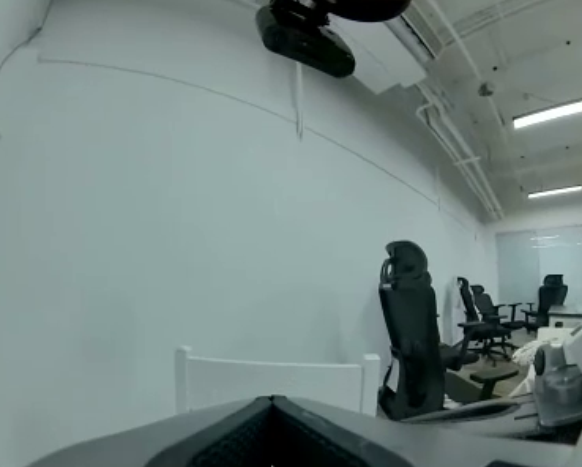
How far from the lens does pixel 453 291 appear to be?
9.219ft

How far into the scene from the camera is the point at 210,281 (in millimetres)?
1035

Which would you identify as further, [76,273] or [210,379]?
[76,273]

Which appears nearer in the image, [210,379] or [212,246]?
[210,379]

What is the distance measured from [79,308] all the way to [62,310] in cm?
7.0

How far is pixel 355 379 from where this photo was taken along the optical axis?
0.329 metres

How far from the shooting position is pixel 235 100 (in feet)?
4.354

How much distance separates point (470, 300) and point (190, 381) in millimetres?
3399

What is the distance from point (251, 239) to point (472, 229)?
460.8cm

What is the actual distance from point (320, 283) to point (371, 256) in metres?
0.603

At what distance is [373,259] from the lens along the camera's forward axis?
1844 mm

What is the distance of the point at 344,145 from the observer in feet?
6.121

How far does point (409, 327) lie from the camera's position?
917mm

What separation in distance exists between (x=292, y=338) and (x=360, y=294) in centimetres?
68.0

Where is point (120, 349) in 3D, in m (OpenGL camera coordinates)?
(-0.682, -0.440, -0.729)

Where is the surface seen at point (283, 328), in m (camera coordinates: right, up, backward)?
(-0.038, -0.520, -1.225)

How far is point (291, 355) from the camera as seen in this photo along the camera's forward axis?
1.223 m

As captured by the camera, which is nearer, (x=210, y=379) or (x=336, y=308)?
(x=210, y=379)

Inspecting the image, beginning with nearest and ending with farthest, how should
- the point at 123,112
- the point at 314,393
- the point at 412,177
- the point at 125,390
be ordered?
1. the point at 314,393
2. the point at 125,390
3. the point at 123,112
4. the point at 412,177

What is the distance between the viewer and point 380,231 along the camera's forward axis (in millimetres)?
1984

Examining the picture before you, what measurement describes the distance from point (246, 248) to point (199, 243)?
0.246 m

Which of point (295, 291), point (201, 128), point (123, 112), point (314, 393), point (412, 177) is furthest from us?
point (412, 177)

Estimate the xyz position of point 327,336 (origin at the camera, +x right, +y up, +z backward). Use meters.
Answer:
(0.243, -0.651, -1.417)
